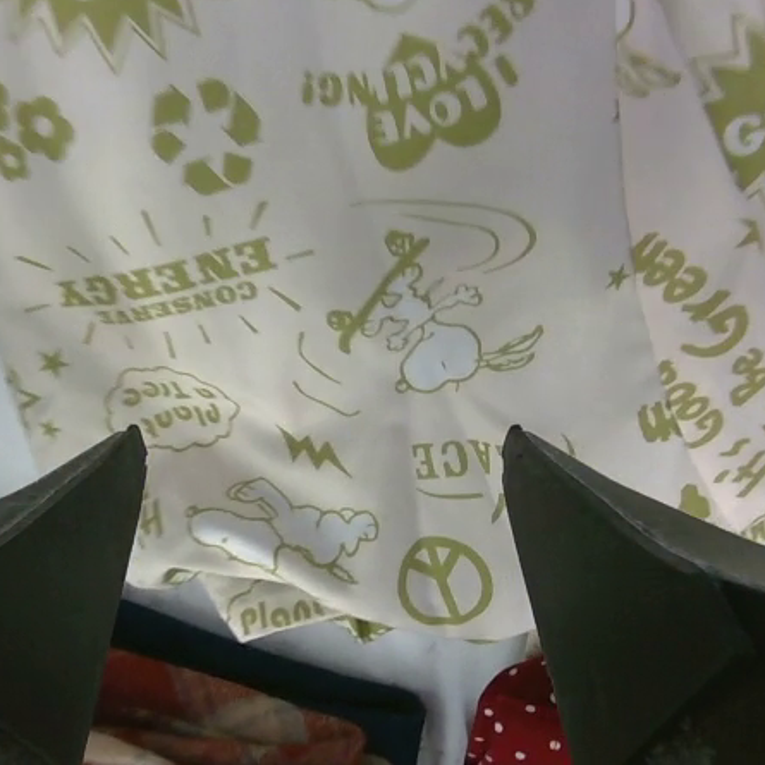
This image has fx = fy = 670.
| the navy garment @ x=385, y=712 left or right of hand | Right. |
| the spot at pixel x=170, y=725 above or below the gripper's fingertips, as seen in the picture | Below. |
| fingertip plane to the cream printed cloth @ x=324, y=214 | 7.0 cm. |
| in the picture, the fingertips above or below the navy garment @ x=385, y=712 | Above. |
